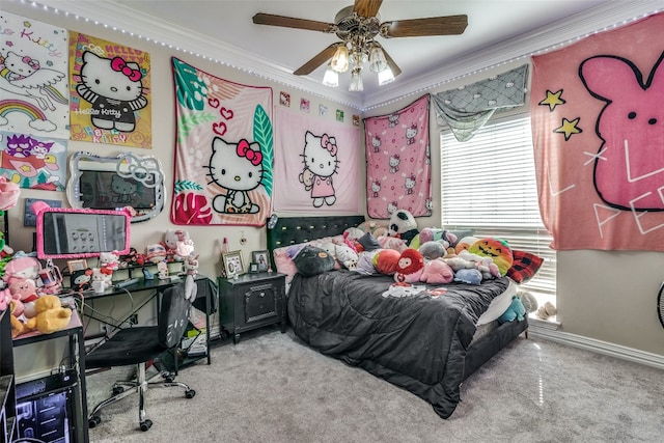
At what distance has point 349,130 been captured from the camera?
4.29 meters

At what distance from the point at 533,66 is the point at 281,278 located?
10.2 ft

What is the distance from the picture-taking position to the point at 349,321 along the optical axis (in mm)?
2512

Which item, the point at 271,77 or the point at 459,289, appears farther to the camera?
the point at 271,77

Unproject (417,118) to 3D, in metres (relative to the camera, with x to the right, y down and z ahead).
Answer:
(1.04, -1.24, 3.80)

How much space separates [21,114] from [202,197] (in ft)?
4.30

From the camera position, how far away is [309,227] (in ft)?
12.3

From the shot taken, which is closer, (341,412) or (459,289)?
(341,412)

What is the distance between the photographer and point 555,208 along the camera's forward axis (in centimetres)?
281

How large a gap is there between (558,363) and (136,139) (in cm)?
380

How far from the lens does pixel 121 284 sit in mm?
2225

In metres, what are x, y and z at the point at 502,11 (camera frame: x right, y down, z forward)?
(1.40, -1.72, 2.57)

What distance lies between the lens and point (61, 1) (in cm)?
223

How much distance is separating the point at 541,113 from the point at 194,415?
3612 millimetres

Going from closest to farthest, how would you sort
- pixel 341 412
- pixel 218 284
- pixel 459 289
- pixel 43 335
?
pixel 43 335, pixel 341 412, pixel 459 289, pixel 218 284

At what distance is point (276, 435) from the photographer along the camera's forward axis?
5.52 feet

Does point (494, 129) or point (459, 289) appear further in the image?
point (494, 129)

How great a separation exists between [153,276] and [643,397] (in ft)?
11.4

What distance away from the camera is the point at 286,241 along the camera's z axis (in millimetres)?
3510

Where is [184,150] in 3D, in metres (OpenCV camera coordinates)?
(-1.33, -0.63, 2.82)

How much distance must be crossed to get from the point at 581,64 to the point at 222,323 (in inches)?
154

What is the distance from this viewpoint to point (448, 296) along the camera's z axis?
2.16 meters

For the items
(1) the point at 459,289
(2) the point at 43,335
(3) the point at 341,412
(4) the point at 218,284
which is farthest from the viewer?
(4) the point at 218,284
